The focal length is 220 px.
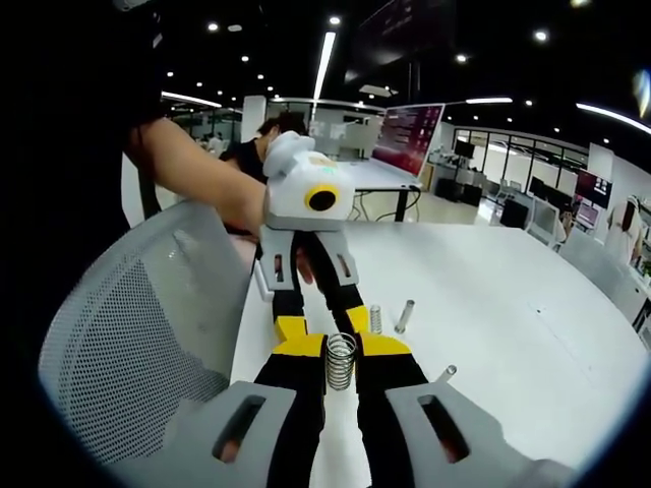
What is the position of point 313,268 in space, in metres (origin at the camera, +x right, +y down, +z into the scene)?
(-0.020, 0.028, 0.212)

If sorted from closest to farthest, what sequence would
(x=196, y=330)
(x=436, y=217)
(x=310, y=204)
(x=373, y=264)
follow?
1. (x=310, y=204)
2. (x=196, y=330)
3. (x=373, y=264)
4. (x=436, y=217)

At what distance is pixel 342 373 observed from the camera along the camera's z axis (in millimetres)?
108

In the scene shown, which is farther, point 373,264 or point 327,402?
point 373,264

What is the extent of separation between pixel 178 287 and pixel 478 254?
27.53 inches

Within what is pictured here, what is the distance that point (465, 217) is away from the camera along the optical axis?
3627mm

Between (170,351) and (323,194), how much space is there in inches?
8.94

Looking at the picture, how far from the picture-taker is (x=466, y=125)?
478.5cm

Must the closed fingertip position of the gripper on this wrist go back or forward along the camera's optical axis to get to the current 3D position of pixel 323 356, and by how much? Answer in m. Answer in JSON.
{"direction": "back", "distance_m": 0.041}

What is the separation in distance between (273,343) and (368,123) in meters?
6.160

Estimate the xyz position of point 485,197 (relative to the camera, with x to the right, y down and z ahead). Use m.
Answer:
(4.099, -1.161, 4.713)

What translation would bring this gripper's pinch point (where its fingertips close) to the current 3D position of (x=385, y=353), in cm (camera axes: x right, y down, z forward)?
(1.9, -1.2, -4.1)

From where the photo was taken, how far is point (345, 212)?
19.2cm

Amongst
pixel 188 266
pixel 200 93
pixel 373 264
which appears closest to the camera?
pixel 188 266

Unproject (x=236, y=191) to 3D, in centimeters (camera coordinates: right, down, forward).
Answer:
(-11.3, -5.7, 22.8)

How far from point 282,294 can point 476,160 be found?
6.706 meters

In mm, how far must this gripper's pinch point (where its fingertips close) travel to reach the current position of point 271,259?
87

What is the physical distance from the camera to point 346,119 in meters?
5.267

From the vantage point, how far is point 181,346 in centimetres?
17.6

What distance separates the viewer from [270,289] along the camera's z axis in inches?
6.29

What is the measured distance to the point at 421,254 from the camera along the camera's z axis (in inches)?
20.11

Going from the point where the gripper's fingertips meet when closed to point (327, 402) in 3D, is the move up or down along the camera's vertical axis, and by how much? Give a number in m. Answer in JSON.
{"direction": "down", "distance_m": 0.114}

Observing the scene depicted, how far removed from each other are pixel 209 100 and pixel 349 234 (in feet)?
20.474

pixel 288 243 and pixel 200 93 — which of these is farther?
pixel 200 93

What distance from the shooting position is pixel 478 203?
4.419 m

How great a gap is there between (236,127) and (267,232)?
6087mm

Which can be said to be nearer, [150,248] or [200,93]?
[150,248]
